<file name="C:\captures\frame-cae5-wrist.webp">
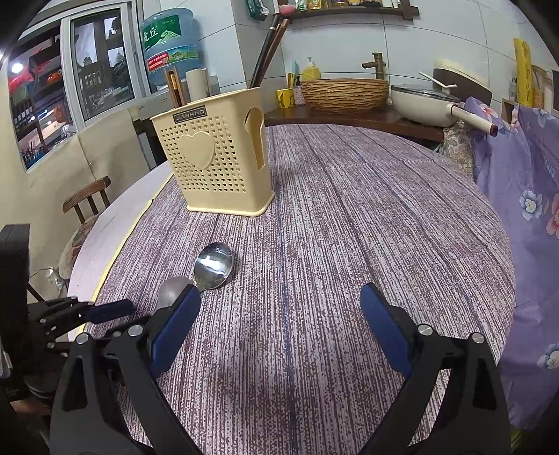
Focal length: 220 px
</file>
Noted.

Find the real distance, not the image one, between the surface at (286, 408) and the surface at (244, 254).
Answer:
15.8 cm.
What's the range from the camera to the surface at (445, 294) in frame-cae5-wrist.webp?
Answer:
14.5 cm.
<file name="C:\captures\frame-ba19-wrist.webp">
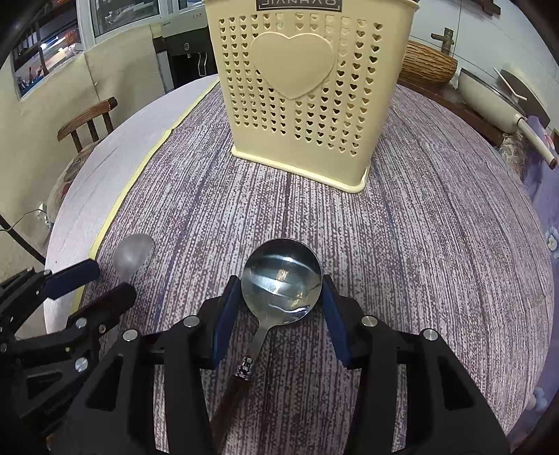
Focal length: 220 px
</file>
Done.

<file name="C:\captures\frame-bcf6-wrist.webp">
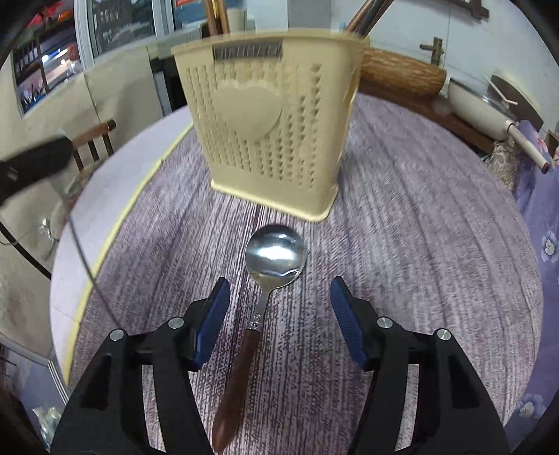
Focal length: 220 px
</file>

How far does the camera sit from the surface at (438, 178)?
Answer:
24.3 cm.
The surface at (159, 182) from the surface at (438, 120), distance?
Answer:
72.1 cm.
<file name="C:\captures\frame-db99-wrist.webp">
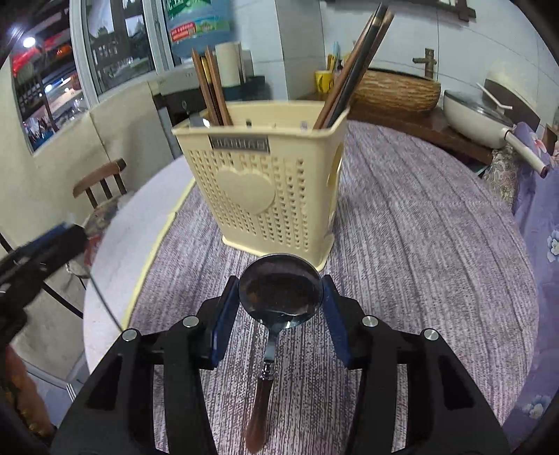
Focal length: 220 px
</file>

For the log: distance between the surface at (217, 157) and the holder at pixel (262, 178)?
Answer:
4.3 cm.
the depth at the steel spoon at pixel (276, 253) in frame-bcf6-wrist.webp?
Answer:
16.2 cm.
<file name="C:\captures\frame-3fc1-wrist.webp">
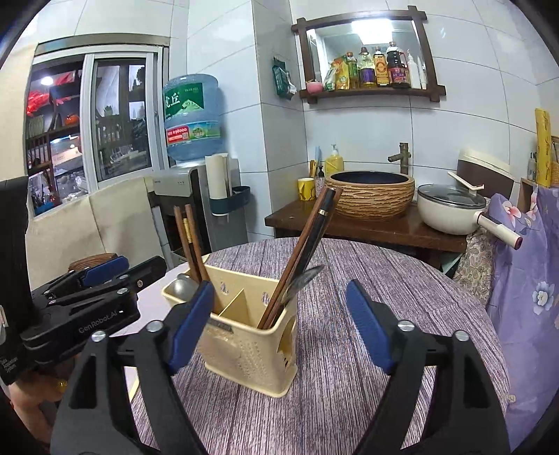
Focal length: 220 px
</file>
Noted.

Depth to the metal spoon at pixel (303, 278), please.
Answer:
18.5 cm.
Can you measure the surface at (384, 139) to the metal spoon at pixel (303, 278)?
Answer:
102.6 cm.
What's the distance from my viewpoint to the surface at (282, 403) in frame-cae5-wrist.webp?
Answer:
10.8 cm.
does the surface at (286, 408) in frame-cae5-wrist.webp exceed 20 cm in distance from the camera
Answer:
No.
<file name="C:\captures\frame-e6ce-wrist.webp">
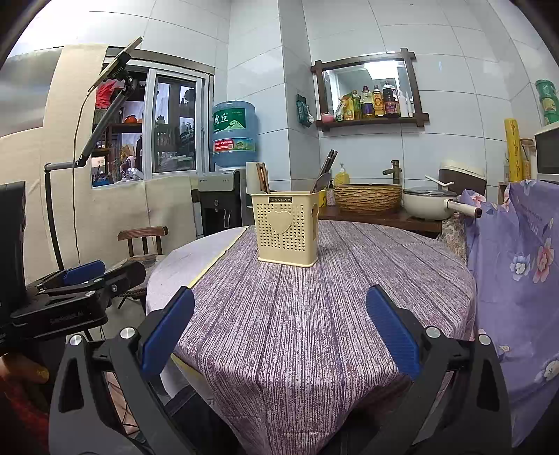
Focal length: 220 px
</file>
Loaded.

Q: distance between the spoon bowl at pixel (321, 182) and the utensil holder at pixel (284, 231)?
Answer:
13.3 cm.
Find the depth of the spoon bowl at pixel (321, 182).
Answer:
46.0 cm.
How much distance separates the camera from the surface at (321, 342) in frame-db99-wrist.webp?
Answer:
17.3 cm.
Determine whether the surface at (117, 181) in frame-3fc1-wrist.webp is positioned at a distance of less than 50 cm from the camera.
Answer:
No.
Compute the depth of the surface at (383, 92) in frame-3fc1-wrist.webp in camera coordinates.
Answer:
80.0 cm.
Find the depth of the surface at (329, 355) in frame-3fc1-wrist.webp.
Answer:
27.7 cm.
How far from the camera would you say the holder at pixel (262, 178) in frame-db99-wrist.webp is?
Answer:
15.7 cm.
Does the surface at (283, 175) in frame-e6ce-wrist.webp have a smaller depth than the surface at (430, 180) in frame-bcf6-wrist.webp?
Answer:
No.
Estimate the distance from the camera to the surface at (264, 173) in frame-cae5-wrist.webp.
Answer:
27.3 cm.
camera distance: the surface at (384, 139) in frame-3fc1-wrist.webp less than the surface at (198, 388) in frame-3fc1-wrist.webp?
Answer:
No.
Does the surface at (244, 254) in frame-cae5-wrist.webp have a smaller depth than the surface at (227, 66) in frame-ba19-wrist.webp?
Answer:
No.
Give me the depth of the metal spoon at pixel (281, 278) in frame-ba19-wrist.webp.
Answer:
11.0 cm.
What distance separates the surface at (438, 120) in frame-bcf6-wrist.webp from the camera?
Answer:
46.0 cm.
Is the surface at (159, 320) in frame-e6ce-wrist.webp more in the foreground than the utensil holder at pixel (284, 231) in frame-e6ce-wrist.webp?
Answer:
Yes.
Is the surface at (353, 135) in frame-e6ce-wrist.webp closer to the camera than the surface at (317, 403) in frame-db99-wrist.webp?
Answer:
No.
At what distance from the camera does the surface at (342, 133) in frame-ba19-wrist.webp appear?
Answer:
13.7 cm.
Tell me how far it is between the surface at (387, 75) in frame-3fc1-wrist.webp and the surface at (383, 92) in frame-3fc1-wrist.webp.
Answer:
9.4 cm.
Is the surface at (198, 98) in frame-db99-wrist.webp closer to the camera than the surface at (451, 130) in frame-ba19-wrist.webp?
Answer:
No.
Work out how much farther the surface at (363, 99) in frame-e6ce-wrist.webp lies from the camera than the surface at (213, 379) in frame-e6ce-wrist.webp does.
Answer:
94.7 cm.
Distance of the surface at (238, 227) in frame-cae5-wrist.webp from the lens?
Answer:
26.6 cm.
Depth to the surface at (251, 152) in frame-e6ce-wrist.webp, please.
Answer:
118.5 cm.
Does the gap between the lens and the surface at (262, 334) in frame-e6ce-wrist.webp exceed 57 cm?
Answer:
No.
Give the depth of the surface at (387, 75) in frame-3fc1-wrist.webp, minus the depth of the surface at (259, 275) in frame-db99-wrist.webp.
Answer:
61.4 cm.
